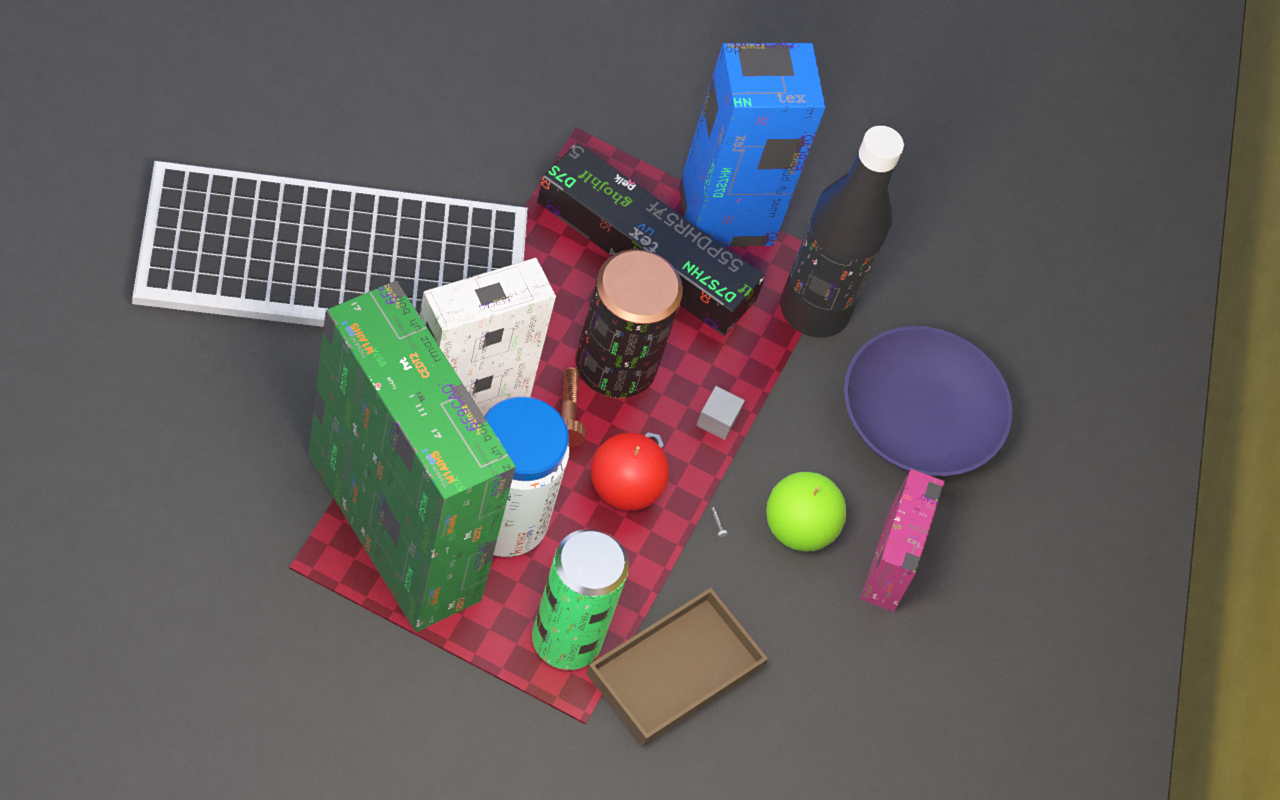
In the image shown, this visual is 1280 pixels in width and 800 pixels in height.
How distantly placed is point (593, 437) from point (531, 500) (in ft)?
0.518

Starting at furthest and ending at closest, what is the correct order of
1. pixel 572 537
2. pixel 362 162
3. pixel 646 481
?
pixel 362 162
pixel 646 481
pixel 572 537

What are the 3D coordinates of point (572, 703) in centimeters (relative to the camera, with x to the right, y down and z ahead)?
(-5.0, 22.4, 196.0)

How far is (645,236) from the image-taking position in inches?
83.97

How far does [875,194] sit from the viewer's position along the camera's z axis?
2.009 metres

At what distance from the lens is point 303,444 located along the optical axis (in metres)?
2.035

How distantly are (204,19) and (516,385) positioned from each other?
451 mm

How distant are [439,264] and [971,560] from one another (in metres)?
0.481

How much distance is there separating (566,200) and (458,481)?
420mm

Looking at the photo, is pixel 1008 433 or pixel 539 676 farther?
pixel 1008 433

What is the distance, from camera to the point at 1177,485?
214.7 cm

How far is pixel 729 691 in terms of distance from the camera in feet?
6.526

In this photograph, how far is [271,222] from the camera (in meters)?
2.107

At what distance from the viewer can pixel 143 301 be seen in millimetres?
2063

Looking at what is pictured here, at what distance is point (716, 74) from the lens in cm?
206.9

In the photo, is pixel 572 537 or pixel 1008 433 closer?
pixel 572 537

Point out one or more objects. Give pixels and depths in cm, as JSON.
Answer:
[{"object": "bolt", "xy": [571, 407], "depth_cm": 206.4}, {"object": "keyboard", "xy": [307, 243], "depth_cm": 210.4}]

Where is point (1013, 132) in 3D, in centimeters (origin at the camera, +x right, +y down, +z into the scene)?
(32.4, -23.2, 230.2)
